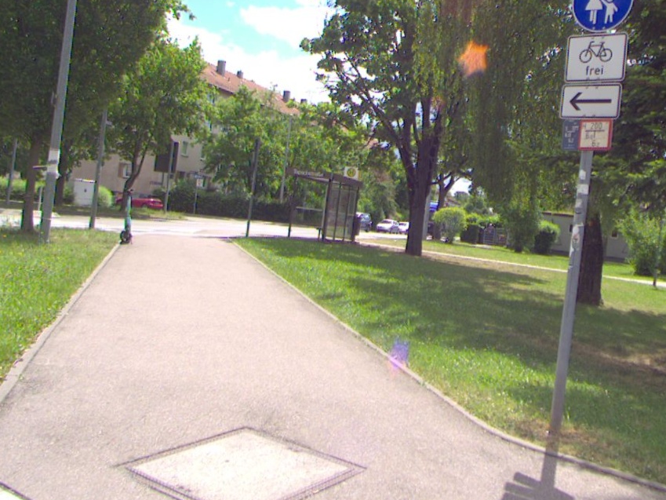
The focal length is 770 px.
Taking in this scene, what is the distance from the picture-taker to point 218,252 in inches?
705

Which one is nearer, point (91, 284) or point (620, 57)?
point (620, 57)

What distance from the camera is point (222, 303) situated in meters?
9.64

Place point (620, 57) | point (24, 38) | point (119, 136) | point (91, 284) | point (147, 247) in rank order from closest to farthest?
point (620, 57) < point (91, 284) < point (24, 38) < point (147, 247) < point (119, 136)

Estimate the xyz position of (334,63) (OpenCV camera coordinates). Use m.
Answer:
(0.11, -6.85, 29.43)

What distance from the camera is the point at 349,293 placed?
39.5ft

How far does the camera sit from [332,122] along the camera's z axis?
29.2 meters

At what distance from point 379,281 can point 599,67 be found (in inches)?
421

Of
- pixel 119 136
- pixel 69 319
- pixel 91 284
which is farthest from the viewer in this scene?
pixel 119 136

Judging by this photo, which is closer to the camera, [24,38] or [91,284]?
[91,284]

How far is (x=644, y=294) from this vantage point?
79.3ft

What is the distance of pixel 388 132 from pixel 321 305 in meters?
19.2

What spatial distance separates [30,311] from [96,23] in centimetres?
989

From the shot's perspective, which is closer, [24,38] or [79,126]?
[24,38]

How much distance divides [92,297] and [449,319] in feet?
15.1

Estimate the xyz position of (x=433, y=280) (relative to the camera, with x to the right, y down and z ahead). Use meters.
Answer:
(2.41, 0.70, 18.21)

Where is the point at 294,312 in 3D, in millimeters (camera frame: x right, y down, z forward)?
(-442, 722, 9348)

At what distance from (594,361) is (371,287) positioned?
555 cm

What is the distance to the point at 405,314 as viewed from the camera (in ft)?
33.1

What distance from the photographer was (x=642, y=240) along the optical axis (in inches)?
1418

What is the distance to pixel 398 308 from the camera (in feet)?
35.7

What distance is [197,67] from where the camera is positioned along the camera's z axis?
4558cm

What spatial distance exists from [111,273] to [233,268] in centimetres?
289
